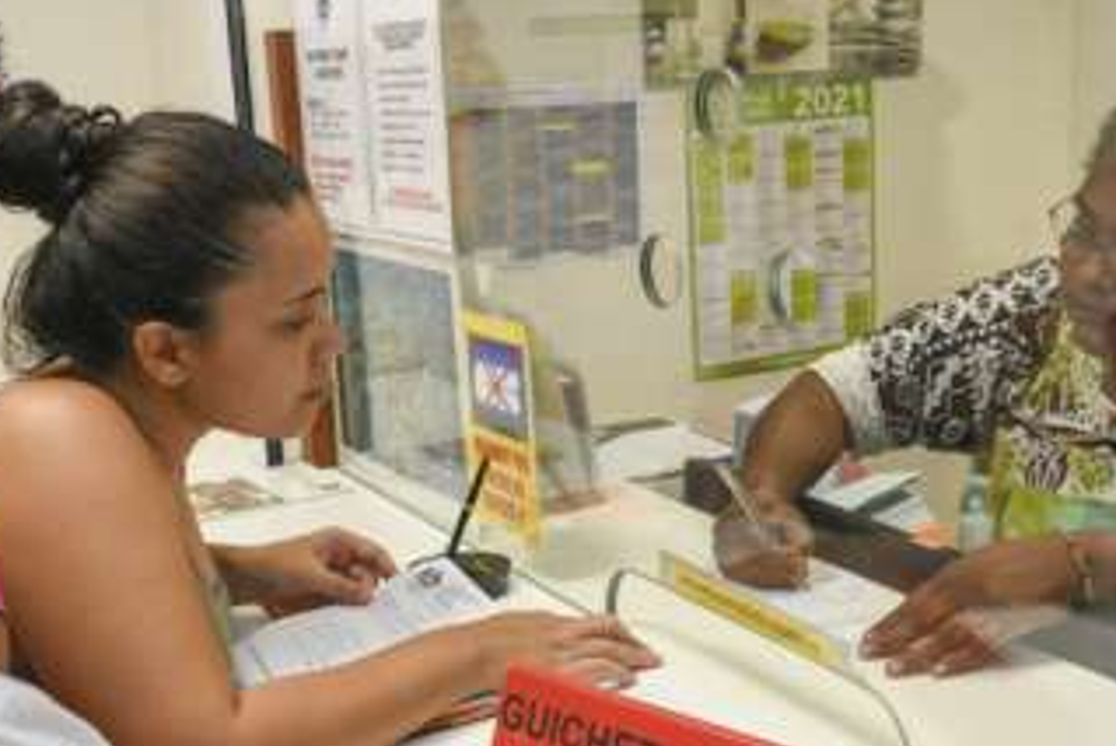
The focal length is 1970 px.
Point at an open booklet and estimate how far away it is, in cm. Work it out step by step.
Position in the image: (369, 632)
Endpoints: (232, 656), (495, 607)
Size in pixels = sqrt((495 - 232)^2 + (656 - 607)^2) = 268 px
True size ≈ 23.6 cm
Distance from the camera = focal length * true size / size in pixels = 1970 * 23.6 / 268 = 173.5 cm
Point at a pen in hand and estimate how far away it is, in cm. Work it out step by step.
Position in the image: (764, 530)
Endpoints: (718, 464), (799, 583)
Size in pixels = sqrt((799 - 718)^2 + (583 - 464)^2) = 144 px
True size ≈ 12.5 cm
Distance from the camera = focal length * true size / size in pixels = 1970 * 12.5 / 144 = 171.0 cm
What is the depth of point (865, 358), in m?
1.718
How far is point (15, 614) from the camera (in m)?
1.454
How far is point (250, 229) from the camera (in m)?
1.581
